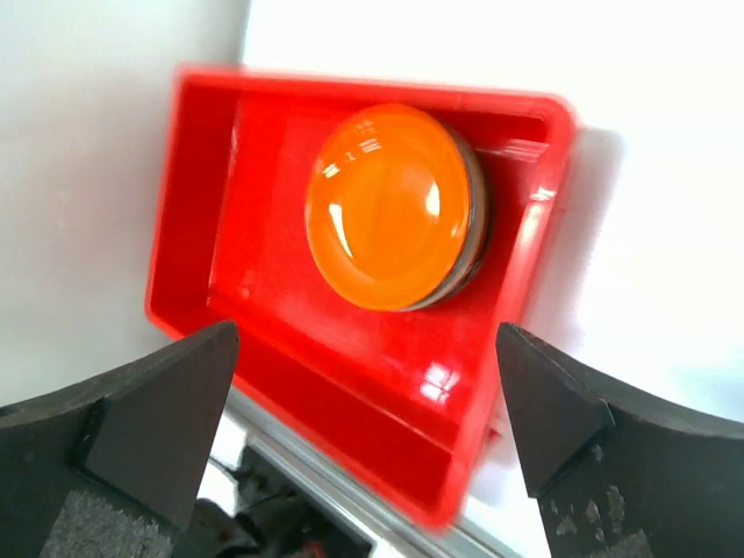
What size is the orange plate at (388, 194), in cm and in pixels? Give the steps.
Actual size ≈ 15.7 cm
Edge pixels: (388, 105), (388, 309)
Size in pixels = 309 − 105 = 204 px
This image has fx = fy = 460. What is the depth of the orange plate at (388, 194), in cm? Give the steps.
Depth = focal length × actual size ÷ size in pixels = 460 × 15.7 ÷ 204 = 35.4 cm
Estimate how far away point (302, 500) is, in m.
0.480
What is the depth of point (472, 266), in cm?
34.3
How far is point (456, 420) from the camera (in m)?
0.380
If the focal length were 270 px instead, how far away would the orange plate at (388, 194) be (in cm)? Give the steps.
Depth = focal length × actual size ÷ size in pixels = 270 × 15.7 ÷ 204 = 20.8 cm
